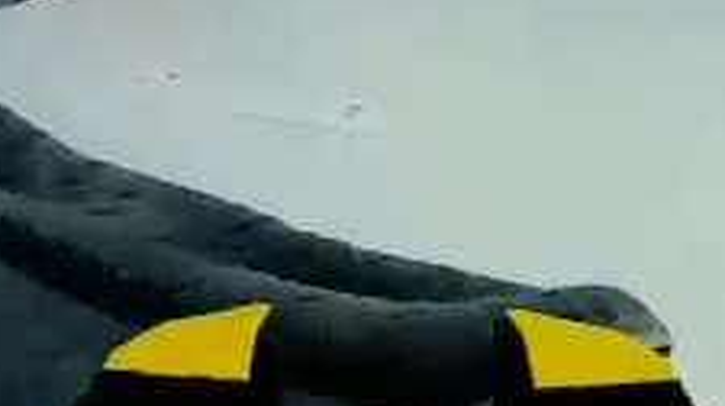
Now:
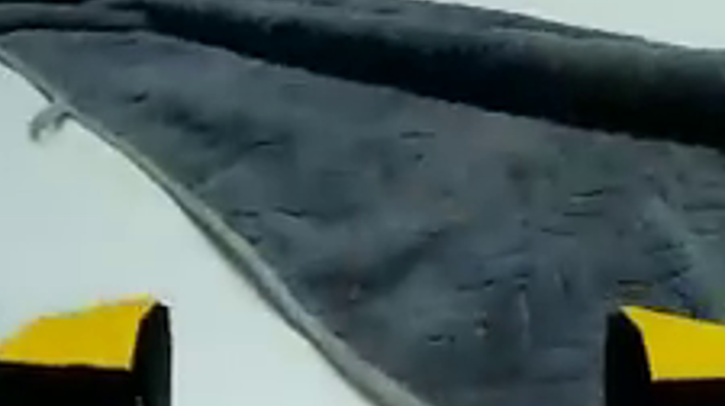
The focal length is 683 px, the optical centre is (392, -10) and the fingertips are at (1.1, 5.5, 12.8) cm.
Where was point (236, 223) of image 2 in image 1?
out of view
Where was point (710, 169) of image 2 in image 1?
out of view
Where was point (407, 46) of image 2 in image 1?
[104, 265]
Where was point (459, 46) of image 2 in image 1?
[155, 277]
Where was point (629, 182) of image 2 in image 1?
out of view
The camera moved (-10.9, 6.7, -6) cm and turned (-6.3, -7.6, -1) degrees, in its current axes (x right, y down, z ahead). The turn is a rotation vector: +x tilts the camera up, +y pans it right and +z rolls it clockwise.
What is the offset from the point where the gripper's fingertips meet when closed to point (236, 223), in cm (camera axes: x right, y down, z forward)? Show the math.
Match in image 1: out of view, so can't triangulate
Estimated depth ≈ 27.4 cm
Right of the camera ≈ -6.6 cm
Down from the camera ≈ 10.0 cm
Offset = (right, down, depth) - fingertips = (-6.6, 10.0, 27.4) - (1.1, 5.5, 12.8) = (-7.7, 4.5, 14.6) cm
Is that point where the fingertips would close? no
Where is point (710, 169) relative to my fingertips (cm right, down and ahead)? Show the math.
Match in image 1: out of view, so can't triangulate
Estimated depth ≈ 28.0 cm
Right of the camera ≈ 14.5 cm
Down from the camera ≈ 8.1 cm
Offset = (right, down, depth) - fingertips = (14.5, 8.1, 28.0) - (1.1, 5.5, 12.8) = (13.4, 2.6, 15.2) cm
Is that point where the fingertips would close? no
